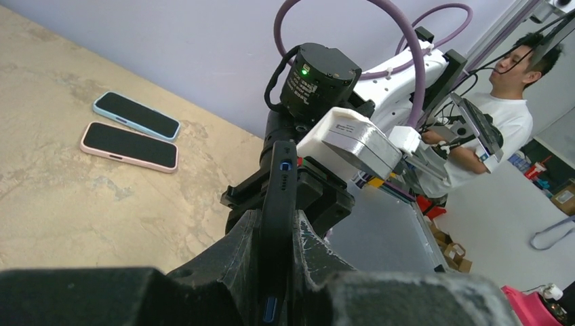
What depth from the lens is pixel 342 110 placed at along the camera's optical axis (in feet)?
0.688

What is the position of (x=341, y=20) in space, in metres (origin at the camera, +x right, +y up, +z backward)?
(0.113, 0.329, -0.659)

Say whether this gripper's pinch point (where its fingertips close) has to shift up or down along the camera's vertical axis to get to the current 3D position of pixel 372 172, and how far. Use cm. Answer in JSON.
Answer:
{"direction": "up", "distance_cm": 2.0}

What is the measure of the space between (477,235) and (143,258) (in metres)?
2.986

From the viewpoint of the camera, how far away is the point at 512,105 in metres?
1.515

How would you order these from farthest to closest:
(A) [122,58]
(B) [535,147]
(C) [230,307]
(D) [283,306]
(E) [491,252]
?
(B) [535,147], (E) [491,252], (A) [122,58], (D) [283,306], (C) [230,307]

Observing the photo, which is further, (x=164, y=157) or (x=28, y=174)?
(x=164, y=157)

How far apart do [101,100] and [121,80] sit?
11.7cm

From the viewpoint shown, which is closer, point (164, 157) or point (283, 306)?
point (283, 306)

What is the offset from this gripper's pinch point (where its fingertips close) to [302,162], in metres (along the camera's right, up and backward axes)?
(0.015, 0.027, -0.072)

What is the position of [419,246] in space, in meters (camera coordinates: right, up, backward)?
(0.376, -0.236, -0.855)

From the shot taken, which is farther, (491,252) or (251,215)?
(491,252)

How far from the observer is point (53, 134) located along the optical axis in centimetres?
45.1

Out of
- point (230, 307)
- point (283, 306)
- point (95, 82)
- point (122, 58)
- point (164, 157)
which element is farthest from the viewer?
point (122, 58)

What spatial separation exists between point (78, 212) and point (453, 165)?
1.659 meters

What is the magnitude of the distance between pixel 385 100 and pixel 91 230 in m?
0.423

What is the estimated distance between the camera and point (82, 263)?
348 millimetres

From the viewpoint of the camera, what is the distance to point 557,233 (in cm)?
220.5

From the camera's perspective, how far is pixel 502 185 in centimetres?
270.4

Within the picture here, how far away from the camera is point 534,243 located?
7.471 ft

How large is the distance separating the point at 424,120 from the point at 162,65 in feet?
2.233

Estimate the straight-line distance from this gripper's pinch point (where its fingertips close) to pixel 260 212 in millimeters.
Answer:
16

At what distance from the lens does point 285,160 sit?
134 mm

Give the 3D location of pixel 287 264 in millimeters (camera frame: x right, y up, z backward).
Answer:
(-1, -36, -108)

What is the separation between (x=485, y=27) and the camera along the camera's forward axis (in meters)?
0.688

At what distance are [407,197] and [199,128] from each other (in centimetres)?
74.5

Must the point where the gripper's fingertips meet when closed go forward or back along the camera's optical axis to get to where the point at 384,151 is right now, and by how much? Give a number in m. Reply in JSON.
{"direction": "forward", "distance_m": 0.047}
